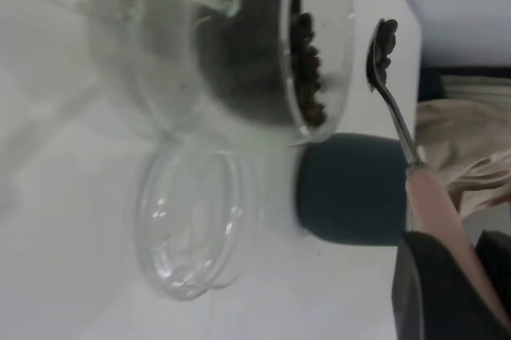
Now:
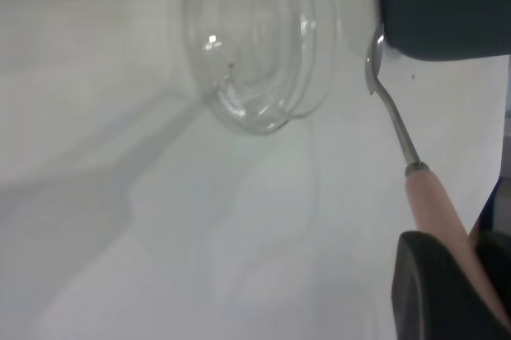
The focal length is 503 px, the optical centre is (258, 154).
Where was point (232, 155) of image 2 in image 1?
[155, 317]
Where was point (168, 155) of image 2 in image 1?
[100, 312]
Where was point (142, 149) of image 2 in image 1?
[80, 305]
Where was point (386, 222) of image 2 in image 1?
out of view
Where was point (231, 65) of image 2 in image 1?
[168, 236]
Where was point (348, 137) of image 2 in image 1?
[258, 309]
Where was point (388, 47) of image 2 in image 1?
[300, 227]
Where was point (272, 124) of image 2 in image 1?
[192, 291]
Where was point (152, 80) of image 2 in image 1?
[102, 245]
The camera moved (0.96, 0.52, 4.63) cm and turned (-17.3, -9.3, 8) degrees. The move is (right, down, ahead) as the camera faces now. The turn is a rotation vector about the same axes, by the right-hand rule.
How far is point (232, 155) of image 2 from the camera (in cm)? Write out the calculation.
In image 1: (155, 317)
Lens distortion: small
Without the rotation = (155, 317) rotated by (17.3, 9.3, -8) degrees = (253, 165)
Parallax in x = 253 − 232 = 21 px
Pixels from centre = 253 − 258 = -5 px
Depth = (focal length × move right − pixels from centre × move ahead) / parallax = (503 × 0.96 − (-5) × 4.63) / 21 = (482.88 − (-23.15)) / 21 = 506.03 / 21 = 24.1 cm
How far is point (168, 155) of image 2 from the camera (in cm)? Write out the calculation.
In image 1: (100, 312)
Lens distortion: small
Without the rotation = (100, 312) rotated by (17.3, 9.3, -8) degrees = (203, 166)
Parallax in x = 203 − 168 = 35 px
Pixels from centre = 203 − 258 = -55 px
Depth = (focal length × move right − pixels from centre × move ahead) / parallax = (503 × 0.96 − (-55) × 4.63) / 35 = (482.88 − (-254.65)) / 35 = 737.53 / 35 = 21.1 cm
